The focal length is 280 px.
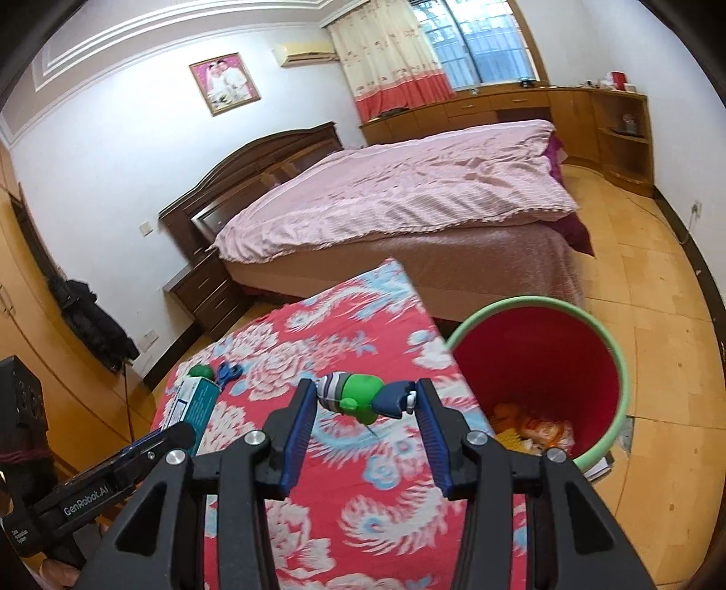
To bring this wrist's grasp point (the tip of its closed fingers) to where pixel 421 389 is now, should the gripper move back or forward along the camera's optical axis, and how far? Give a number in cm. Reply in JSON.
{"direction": "back", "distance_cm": 2.1}

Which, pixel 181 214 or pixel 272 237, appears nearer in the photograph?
pixel 272 237

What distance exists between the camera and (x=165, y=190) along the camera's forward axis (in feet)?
5.107

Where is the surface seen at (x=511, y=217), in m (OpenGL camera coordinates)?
(0.363, 0.242, -0.589)

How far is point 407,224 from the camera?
80.5 centimetres

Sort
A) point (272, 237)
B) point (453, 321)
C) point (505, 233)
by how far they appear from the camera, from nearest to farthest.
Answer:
1. point (505, 233)
2. point (453, 321)
3. point (272, 237)

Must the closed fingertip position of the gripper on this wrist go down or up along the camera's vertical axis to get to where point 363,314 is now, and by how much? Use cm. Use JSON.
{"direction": "up", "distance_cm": 3.8}

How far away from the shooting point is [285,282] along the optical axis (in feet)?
4.547

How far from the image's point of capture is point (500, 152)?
952mm

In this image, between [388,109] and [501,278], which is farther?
[388,109]

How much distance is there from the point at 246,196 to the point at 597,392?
2409 millimetres

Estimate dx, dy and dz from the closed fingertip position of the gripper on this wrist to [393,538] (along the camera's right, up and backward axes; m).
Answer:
(0.023, -0.146, -0.044)

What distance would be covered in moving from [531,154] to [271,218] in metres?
1.427

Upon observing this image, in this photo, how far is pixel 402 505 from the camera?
19.5 cm

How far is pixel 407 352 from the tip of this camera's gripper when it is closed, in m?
0.205

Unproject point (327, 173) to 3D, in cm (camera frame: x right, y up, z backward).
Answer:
(-28.4, 111.2, -197.2)

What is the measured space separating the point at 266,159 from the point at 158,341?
5.912ft

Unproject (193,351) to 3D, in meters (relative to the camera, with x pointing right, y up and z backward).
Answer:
(-1.301, -0.270, -1.824)

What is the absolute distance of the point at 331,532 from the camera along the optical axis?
0.637ft

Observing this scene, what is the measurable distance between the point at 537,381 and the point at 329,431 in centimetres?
33.9

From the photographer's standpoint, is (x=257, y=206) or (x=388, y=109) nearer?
(x=257, y=206)

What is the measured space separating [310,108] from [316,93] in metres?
0.268

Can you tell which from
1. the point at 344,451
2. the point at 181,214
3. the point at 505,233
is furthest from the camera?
the point at 181,214

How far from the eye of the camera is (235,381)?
0.421 metres

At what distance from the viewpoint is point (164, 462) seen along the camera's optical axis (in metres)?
0.059

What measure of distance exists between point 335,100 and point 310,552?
144.82 inches

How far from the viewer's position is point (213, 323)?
1.725m
